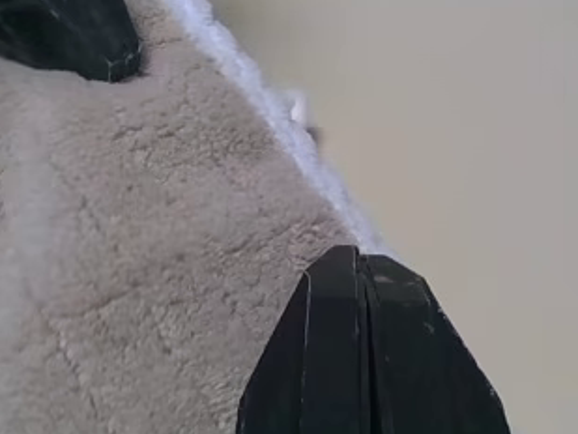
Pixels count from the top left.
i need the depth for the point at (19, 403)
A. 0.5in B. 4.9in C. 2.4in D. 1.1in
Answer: B. 4.9in
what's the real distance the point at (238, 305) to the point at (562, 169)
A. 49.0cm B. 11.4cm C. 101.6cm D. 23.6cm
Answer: B. 11.4cm
